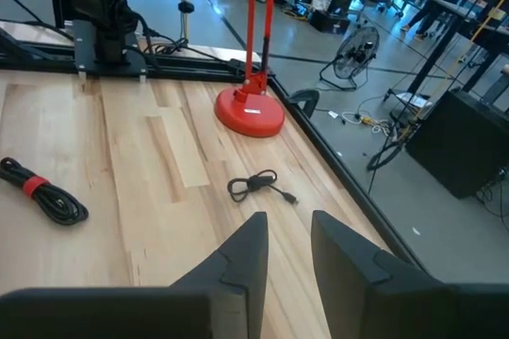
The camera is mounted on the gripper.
the red strap offset from gripper (L/R) (mm; use signs: + is right)	-280
